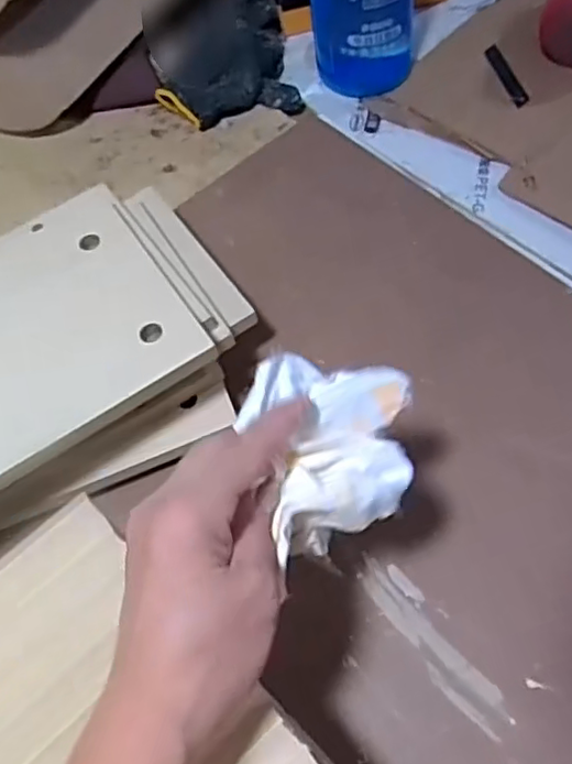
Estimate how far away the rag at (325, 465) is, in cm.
32.5
